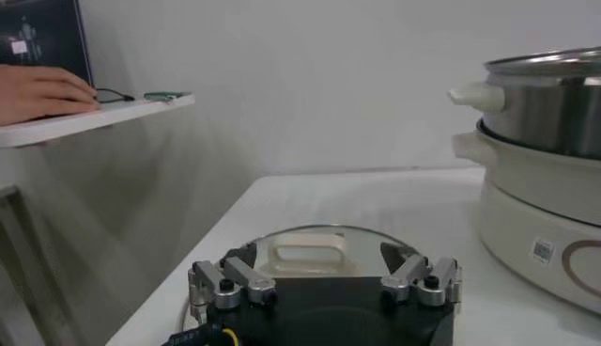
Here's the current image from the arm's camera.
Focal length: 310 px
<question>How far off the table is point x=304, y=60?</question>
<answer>Approx. 24.6 cm.</answer>
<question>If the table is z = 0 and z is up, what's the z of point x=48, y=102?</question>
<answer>Approx. 22.7 cm.</answer>
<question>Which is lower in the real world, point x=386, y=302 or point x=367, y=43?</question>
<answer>Point x=386, y=302.</answer>
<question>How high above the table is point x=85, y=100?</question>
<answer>Approx. 22.4 cm.</answer>
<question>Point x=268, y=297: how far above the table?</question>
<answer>Approx. 14.6 cm.</answer>
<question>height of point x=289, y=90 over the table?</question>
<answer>Approx. 18.7 cm.</answer>
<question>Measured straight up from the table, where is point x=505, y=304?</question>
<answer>Approx. 0.0 cm.</answer>
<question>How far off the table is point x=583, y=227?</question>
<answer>Approx. 8.8 cm.</answer>
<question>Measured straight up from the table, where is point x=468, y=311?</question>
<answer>Approx. 0.0 cm.</answer>
